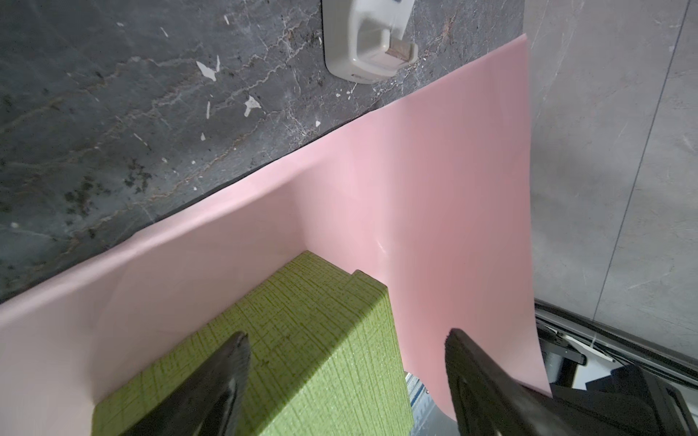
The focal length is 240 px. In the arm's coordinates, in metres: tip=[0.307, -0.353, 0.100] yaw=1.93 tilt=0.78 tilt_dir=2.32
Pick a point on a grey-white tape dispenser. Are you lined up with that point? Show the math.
Grey-white tape dispenser: pixel (370, 41)
Where the gripper would land, going straight down: (254, 271)
Offset right in the picture: about 0.062 m
Offset up in the picture: about 0.130 m
Picture right, in the arm's axes = (cos(yaw), sin(yaw)) = (cos(1.93), sin(1.93)) = (-0.352, 0.936)
Picture up, in the arm's axes = (-sin(yaw), cos(yaw)) = (-0.936, -0.352)
Move = offset right * picture right + offset up * picture up = 0.062 * (-0.352, 0.936) + 0.130 * (-0.936, -0.352) = (-0.144, 0.012) m
Target = tip + move = (0.307, -0.353) + (-0.144, 0.012) = (0.163, -0.341) m
Distance to move = sqrt((-0.144)^2 + 0.012^2) = 0.144 m
Lined up (within 0.02 m)? 0.144 >= 0.02, so no
